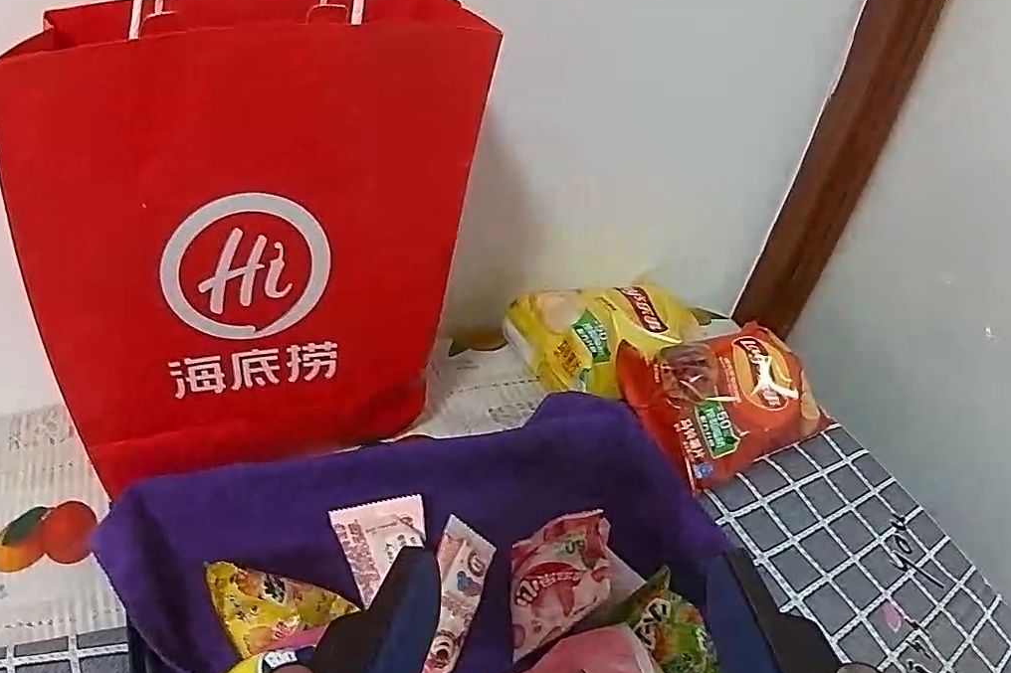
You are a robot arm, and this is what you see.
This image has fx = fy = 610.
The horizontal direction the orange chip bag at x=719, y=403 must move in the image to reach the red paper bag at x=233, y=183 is left.
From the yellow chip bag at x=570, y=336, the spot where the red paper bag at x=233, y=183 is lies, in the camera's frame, 5.5 inches left, 1.6 inches up and 9.6 inches back.
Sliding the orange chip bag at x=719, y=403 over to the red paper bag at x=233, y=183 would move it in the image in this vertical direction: up.
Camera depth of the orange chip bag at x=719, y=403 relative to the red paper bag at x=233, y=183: farther.
